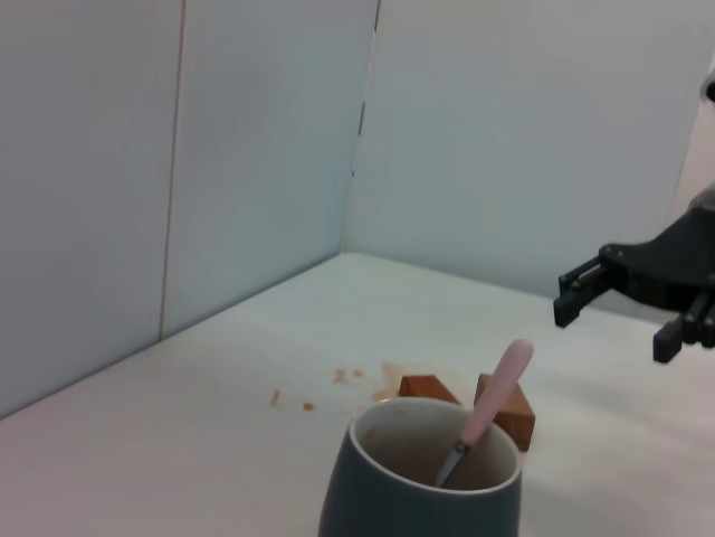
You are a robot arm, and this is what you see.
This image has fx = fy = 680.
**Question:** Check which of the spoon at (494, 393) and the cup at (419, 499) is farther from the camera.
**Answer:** The spoon.

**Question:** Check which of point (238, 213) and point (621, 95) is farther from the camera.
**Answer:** Point (621, 95).

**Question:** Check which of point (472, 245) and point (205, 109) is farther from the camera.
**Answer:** Point (472, 245).

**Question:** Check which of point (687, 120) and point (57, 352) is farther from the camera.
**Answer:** Point (687, 120).

